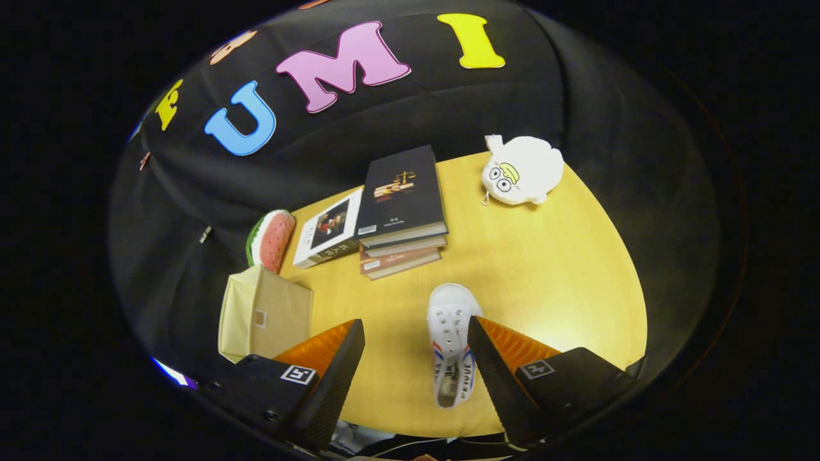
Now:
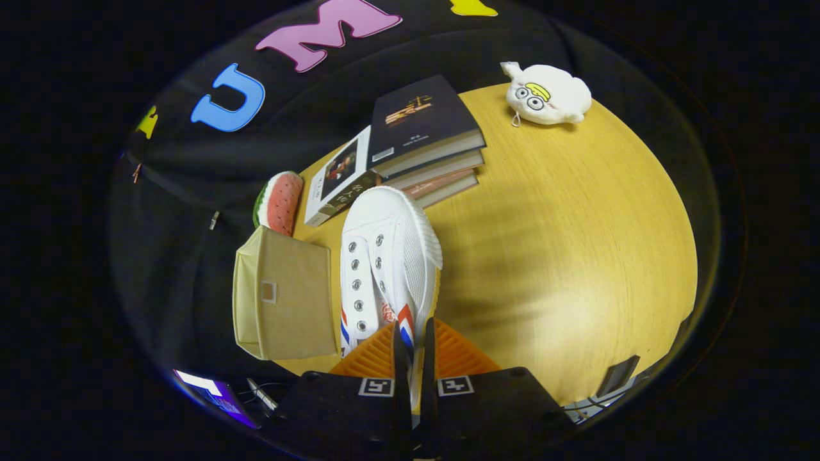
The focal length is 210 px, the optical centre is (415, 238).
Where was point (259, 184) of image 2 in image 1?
[254, 213]
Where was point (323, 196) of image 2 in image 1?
[313, 245]
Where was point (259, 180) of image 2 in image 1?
[255, 209]
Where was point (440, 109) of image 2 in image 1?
[419, 193]
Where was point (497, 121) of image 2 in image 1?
[470, 196]
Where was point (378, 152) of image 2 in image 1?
[364, 226]
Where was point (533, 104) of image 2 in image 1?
[502, 185]
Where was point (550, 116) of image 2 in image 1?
[515, 198]
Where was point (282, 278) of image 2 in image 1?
[271, 312]
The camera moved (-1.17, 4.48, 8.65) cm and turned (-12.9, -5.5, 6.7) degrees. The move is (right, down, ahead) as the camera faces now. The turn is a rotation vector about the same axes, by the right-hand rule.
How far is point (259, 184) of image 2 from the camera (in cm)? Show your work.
In image 1: (254, 213)
Lens distortion: too large to triangulate
Depth ≈ 75.8 cm
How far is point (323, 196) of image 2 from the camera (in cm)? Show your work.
In image 1: (313, 245)
Lens distortion: too large to triangulate
Depth ≈ 45.4 cm
